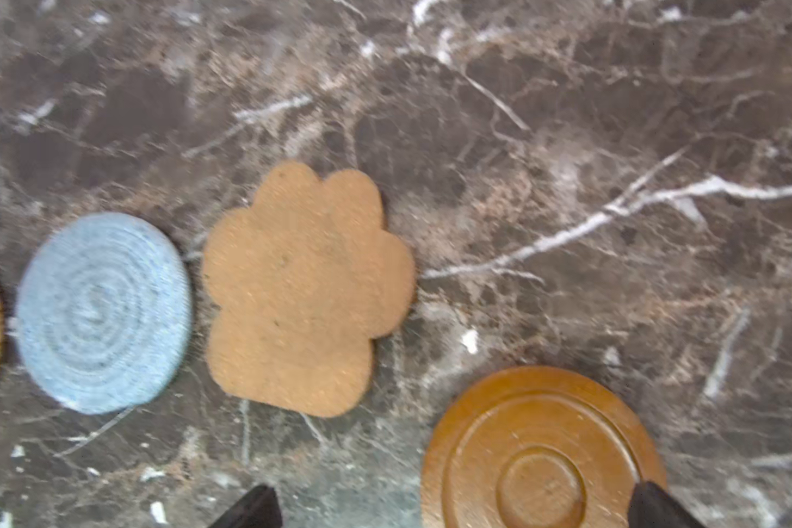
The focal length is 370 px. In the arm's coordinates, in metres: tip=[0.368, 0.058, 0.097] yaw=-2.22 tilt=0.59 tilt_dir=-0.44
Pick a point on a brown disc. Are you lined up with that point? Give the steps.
Brown disc: pixel (539, 454)
Spot straight below the gripper: (470, 429)
Gap right in the image: about 0.032 m
Gap up in the image: about -0.011 m
Image right, in the arm's axes = (cos(yaw), sin(yaw)) = (cos(-2.22), sin(-2.22)) = (-0.605, -0.797)
Image up, in the arm's axes = (-sin(yaw), cos(yaw)) = (0.797, -0.605)
Move = gap right * image right + gap up * image up = 0.032 * (-0.605, -0.797) + (-0.011) * (0.797, -0.605) = (-0.028, -0.019) m
New position = tip + move = (0.368, 0.058) + (-0.028, -0.019) = (0.340, 0.039) m
Distance to move = sqrt((-0.028)^2 + (-0.019)^2) = 0.034 m
Lined up (within 0.02 m)? 0.034 >= 0.02, so no
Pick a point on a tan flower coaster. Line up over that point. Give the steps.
Tan flower coaster: pixel (308, 271)
Spot straight below the gripper: (470, 429)
Gap right in the image: about -0.084 m
Gap up in the image: about 0.072 m
Image right, in the arm's axes = (cos(yaw), sin(yaw)) = (cos(-2.22), sin(-2.22)) = (-0.605, -0.797)
Image up, in the arm's axes = (-sin(yaw), cos(yaw)) = (0.797, -0.605)
Move = gap right * image right + gap up * image up = -0.084 * (-0.605, -0.797) + 0.072 * (0.797, -0.605) = (0.108, 0.023) m
New position = tip + move = (0.368, 0.058) + (0.108, 0.023) = (0.476, 0.081) m
Distance to move = sqrt(0.108^2 + 0.023^2) = 0.110 m
Lined up before the move (within 0.02 m)? 0.110 >= 0.02, so no
